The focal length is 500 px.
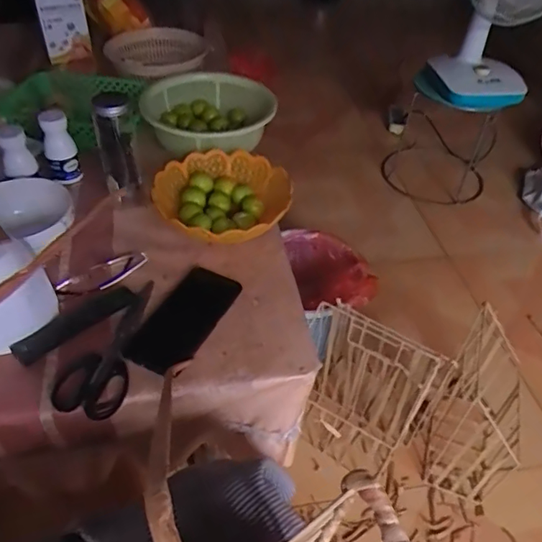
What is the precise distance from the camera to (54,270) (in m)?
0.676

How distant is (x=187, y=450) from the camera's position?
0.643m

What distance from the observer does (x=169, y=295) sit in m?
0.647

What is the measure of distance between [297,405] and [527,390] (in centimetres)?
69.6

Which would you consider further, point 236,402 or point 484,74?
point 484,74

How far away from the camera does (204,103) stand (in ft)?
3.256

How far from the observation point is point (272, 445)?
61.7 centimetres

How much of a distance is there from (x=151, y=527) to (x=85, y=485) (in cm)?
43.8

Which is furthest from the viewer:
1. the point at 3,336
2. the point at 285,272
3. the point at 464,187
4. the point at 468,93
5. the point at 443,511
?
the point at 464,187

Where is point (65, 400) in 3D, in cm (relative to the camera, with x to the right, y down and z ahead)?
(-21.9, 13.8, 52.8)

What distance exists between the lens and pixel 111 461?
681 mm

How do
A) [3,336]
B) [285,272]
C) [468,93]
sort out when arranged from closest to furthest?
1. [3,336]
2. [285,272]
3. [468,93]

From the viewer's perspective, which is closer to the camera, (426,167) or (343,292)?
(343,292)

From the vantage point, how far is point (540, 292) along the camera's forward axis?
1.247 metres

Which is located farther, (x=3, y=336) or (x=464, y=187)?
(x=464, y=187)

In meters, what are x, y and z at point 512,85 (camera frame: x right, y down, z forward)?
(0.644, -0.494, 1.327)

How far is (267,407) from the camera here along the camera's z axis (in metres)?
0.599

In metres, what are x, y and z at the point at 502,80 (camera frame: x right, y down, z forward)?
(0.617, -0.508, 1.327)

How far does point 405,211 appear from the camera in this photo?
1.524 meters

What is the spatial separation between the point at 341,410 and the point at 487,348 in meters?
0.307

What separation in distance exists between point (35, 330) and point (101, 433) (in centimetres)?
14.5

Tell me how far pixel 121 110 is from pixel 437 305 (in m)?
0.815

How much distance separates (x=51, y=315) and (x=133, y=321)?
3.84 inches
